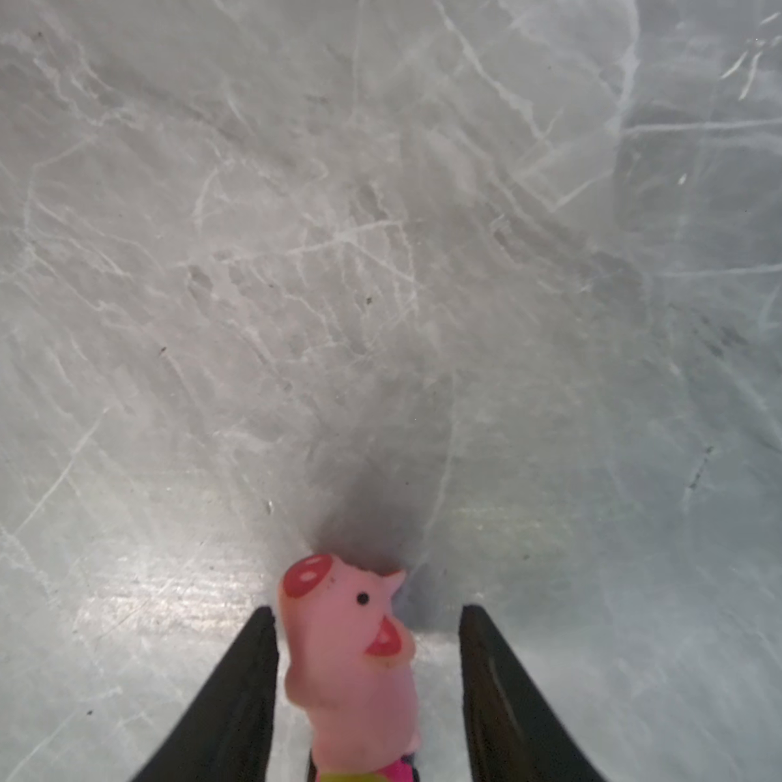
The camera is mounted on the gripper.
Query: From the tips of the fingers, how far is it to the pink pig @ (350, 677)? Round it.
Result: 1cm, roughly.
